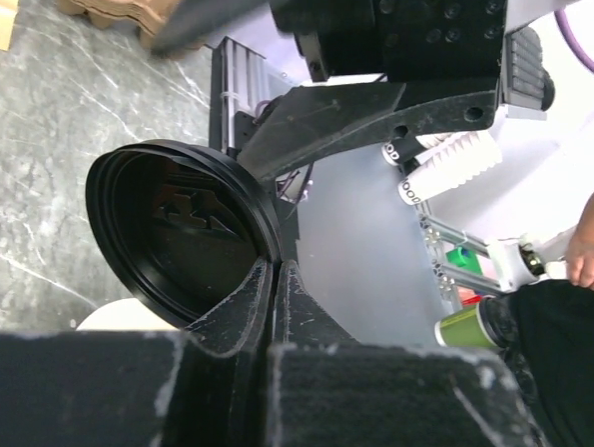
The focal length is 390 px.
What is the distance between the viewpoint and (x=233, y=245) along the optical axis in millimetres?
161

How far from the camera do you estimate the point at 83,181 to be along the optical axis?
17.11 inches

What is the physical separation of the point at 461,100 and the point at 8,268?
1.292 feet

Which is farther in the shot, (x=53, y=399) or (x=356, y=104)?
(x=356, y=104)

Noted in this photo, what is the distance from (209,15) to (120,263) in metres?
0.112

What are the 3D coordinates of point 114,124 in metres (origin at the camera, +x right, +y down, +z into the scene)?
(-0.234, -0.127, 0.496)

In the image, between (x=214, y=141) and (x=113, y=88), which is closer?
(x=113, y=88)

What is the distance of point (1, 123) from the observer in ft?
1.332

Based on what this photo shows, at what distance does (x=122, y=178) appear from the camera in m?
0.158

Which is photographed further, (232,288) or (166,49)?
(232,288)

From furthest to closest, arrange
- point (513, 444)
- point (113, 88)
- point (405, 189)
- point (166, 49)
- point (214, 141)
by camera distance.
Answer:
point (405, 189)
point (214, 141)
point (113, 88)
point (166, 49)
point (513, 444)

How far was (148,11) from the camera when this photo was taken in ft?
1.732

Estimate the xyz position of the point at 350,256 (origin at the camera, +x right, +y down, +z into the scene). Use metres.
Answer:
(0.093, 0.057, 0.680)

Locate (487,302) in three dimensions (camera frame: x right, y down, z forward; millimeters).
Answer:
(348, 144, 711)

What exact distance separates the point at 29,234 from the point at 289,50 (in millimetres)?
597

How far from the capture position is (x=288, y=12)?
0.585ft

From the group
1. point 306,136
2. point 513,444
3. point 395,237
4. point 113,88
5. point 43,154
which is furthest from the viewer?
point 395,237

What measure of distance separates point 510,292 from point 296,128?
3.217ft

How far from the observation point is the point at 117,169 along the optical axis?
15.3 centimetres

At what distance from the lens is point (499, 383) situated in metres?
0.032

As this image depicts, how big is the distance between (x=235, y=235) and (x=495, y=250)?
1038mm

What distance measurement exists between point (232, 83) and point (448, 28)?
0.587 m

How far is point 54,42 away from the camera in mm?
494
